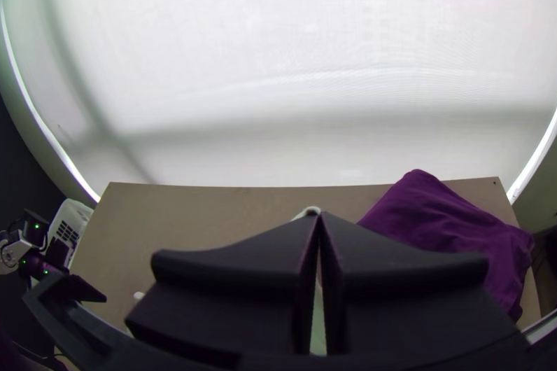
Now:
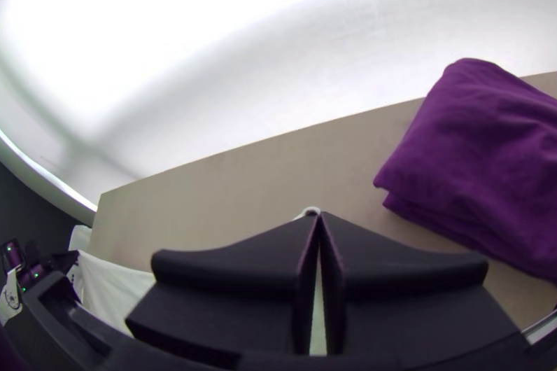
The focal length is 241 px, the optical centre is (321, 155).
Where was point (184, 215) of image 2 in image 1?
[208, 226]
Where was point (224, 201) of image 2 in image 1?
[246, 223]
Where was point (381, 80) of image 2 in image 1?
[365, 165]
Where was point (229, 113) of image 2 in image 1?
[254, 160]
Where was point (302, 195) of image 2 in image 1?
hidden
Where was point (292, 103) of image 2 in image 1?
[302, 166]
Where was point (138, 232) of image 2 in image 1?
[156, 228]
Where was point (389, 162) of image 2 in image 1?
[360, 221]
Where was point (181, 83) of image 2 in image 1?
[228, 130]
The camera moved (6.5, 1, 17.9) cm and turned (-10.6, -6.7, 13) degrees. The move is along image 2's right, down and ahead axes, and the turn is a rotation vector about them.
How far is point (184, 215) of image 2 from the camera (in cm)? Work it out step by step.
In image 1: (208, 226)
Lens distortion: too large to triangulate
Depth ≈ 34.0 cm
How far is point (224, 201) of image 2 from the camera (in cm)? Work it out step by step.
In image 1: (246, 223)
Lens distortion: too large to triangulate
Depth ≈ 32.5 cm
